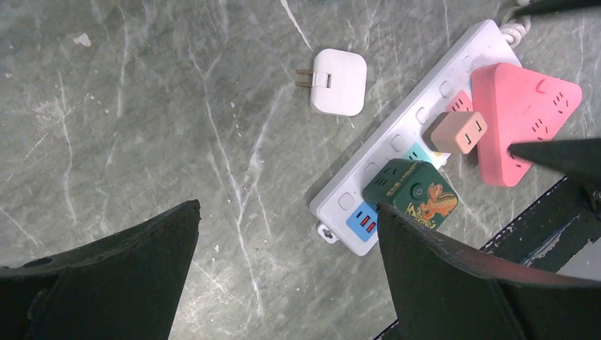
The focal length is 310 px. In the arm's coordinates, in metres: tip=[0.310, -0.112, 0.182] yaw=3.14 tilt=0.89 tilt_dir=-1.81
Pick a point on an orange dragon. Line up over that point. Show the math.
Orange dragon: at (441, 205)
Where the gripper would land: (247, 182)
Error right in the image: about 0.163 m
Error up in the image: about -0.016 m
Image right, in the arm's axes = (cos(yaw), sin(yaw)) = (cos(3.14), sin(3.14)) = (-1.000, 0.002)
Image up, in the arm's axes = (-sin(yaw), cos(yaw)) = (-0.002, -1.000)
Move = error right * image right + error up * image up = 0.163 * (-1.000, 0.002) + (-0.016) * (-0.002, -1.000) = (-0.163, 0.016) m
Target = tip + move = (0.310, -0.112) + (-0.163, 0.016) = (0.147, -0.096) m
Length of the move = sqrt((-0.163)^2 + 0.016^2) = 0.164 m
Lined up to begin with (within 0.02 m)? 0.164 >= 0.02, so no
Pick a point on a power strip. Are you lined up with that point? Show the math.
Power strip: at (480, 49)
Where the gripper would land: (247, 182)
Error right in the image: about 0.258 m
Error up in the image: about 0.151 m
Image right, in the arm's axes = (cos(yaw), sin(yaw)) = (cos(3.14), sin(3.14)) = (-1.000, 0.002)
Image up, in the arm's axes = (-sin(yaw), cos(yaw)) = (-0.002, -1.000)
Move = error right * image right + error up * image up = 0.258 * (-1.000, 0.002) + 0.151 * (-0.002, -1.000) = (-0.258, -0.150) m
Target = tip + move = (0.310, -0.112) + (-0.258, -0.150) = (0.052, -0.262) m
Length of the move = sqrt((-0.258)^2 + (-0.150)^2) = 0.298 m
Lined up (within 0.02 m)? 0.298 >= 0.02, so no
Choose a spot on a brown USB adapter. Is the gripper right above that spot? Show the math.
Brown USB adapter: at (456, 131)
Where the gripper would land: (247, 182)
Error right in the image: about 0.190 m
Error up in the image: about 0.053 m
Image right, in the arm's axes = (cos(yaw), sin(yaw)) = (cos(3.14), sin(3.14)) = (-1.000, 0.002)
Image up, in the arm's axes = (-sin(yaw), cos(yaw)) = (-0.002, -1.000)
Move = error right * image right + error up * image up = 0.190 * (-1.000, 0.002) + 0.053 * (-0.002, -1.000) = (-0.190, -0.053) m
Target = tip + move = (0.310, -0.112) + (-0.190, -0.053) = (0.120, -0.165) m
Length of the move = sqrt((-0.190)^2 + (-0.053)^2) = 0.197 m
Lined up (within 0.02 m)? 0.197 >= 0.02, so no
